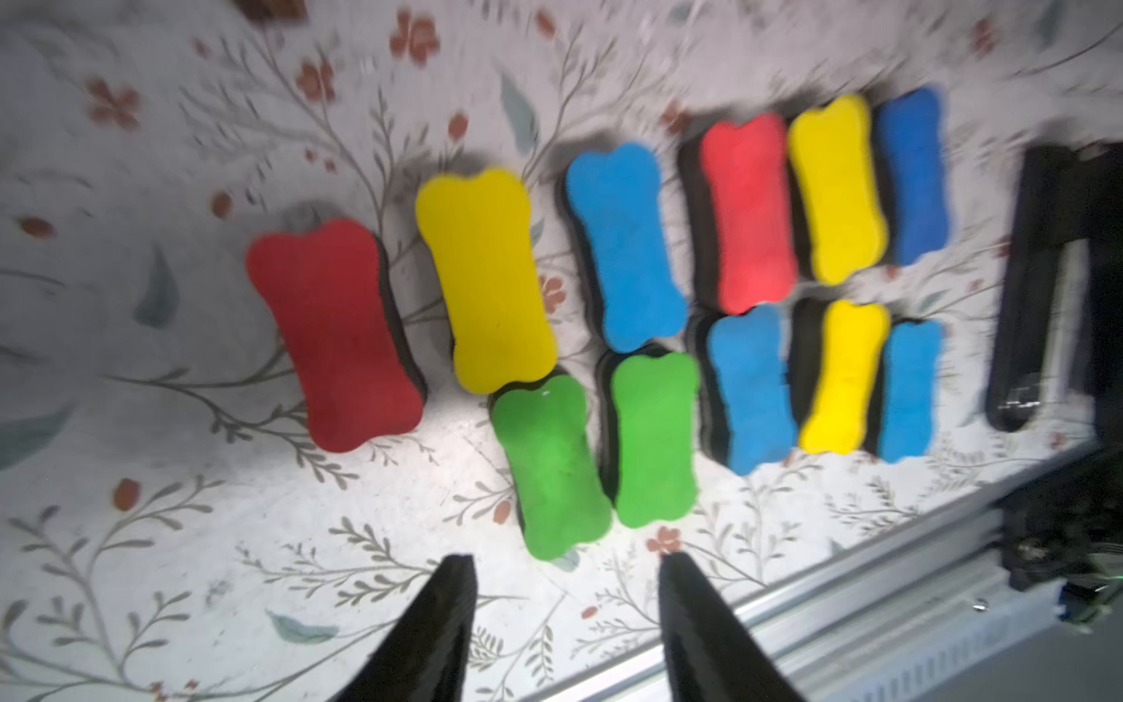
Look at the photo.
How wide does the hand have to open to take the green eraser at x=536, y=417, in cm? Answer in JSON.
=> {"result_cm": 3}
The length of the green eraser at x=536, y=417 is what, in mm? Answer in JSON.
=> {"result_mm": 64}
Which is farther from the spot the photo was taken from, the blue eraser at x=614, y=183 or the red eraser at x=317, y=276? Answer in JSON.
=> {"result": "blue eraser"}
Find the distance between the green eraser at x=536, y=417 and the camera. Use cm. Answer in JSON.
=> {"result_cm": 15}
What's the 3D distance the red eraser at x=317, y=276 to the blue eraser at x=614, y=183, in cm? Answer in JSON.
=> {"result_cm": 10}
